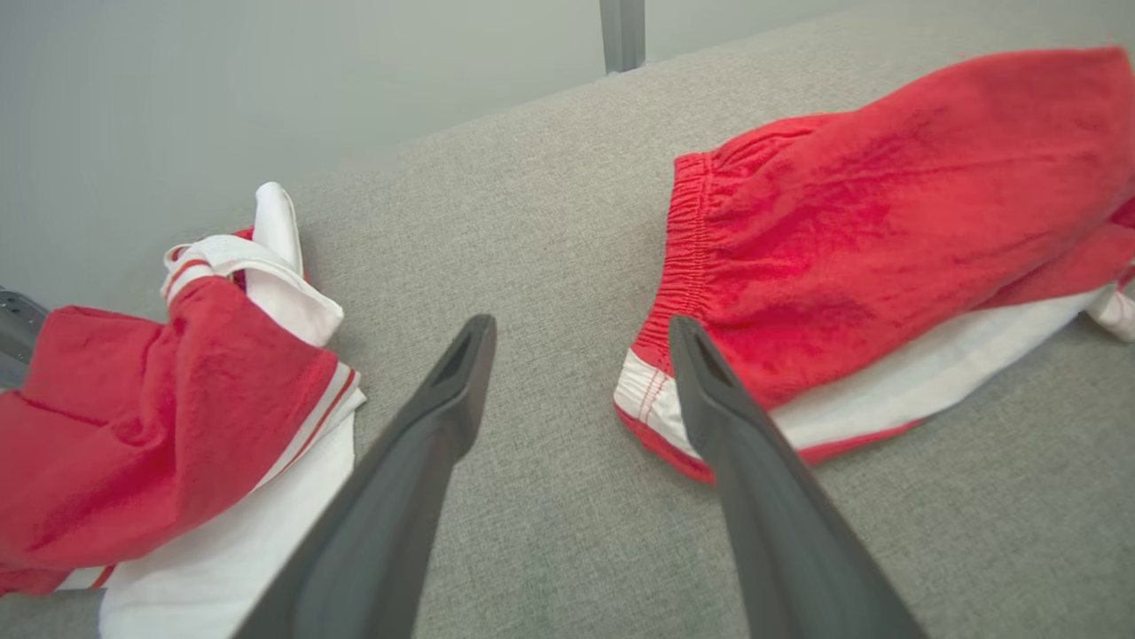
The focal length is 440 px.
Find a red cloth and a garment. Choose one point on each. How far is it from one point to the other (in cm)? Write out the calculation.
Red cloth: at (155, 414), depth ≈ 16.9 cm
Garment: at (904, 227), depth ≈ 13.2 cm
Offset across the image ≈ 28.1 cm
Depth offset = 16.9 - 13.2 = 3.7 cm
Distance = √(offset across the image² + depth offset²) = √(28.1² + 3.7²) = 28.3 cm
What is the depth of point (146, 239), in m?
0.622
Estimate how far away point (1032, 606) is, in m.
0.141
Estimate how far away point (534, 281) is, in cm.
24.1
